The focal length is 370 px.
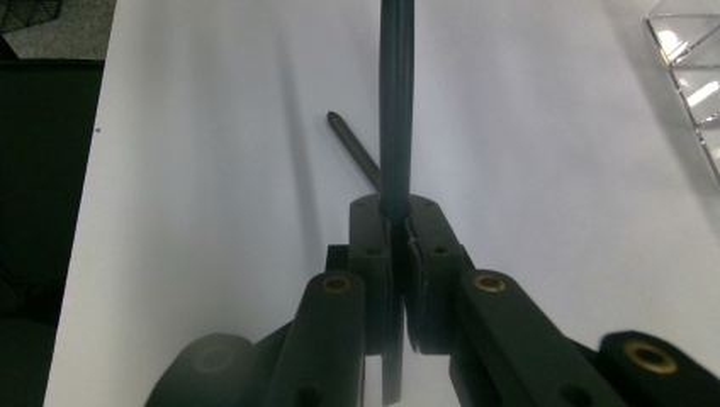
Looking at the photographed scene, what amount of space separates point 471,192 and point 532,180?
33 mm

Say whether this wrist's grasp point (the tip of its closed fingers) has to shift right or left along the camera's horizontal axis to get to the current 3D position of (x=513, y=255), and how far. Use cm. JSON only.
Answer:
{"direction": "right", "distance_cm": 6.3}

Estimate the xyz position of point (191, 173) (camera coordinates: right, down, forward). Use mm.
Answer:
(-80, -14, 175)

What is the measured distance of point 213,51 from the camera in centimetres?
20.0

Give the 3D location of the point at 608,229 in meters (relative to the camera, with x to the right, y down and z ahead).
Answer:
(0.122, 0.013, 0.179)

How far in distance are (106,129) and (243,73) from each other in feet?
0.239

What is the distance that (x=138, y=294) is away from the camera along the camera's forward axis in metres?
0.155

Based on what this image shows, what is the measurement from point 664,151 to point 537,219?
88 mm

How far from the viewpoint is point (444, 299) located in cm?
7.4

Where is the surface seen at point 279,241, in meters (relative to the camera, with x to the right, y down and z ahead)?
(-0.036, 0.018, 0.166)

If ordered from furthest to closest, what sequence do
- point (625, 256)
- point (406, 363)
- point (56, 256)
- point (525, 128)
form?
point (56, 256), point (525, 128), point (625, 256), point (406, 363)

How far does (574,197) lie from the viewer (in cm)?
18.4

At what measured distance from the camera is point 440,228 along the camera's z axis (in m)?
0.085

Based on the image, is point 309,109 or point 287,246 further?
point 309,109

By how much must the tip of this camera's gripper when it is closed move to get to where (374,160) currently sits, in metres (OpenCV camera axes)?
(-0.001, -0.028, 0.072)

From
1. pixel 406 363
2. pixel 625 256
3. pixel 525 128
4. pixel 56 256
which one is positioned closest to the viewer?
pixel 406 363

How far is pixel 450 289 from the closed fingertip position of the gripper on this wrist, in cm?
4.1

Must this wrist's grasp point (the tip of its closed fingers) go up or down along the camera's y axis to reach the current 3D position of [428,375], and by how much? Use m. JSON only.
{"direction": "down", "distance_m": 0.064}

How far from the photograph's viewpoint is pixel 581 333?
6.32 inches

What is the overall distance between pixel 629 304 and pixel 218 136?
20.9cm

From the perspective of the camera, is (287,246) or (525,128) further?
(525,128)

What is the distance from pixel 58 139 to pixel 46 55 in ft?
3.219

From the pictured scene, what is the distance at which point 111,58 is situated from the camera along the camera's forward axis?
0.195m

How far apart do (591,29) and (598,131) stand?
74 mm

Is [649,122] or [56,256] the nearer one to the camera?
[649,122]

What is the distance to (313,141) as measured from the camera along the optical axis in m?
0.185

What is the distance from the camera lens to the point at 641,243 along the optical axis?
17.7 centimetres
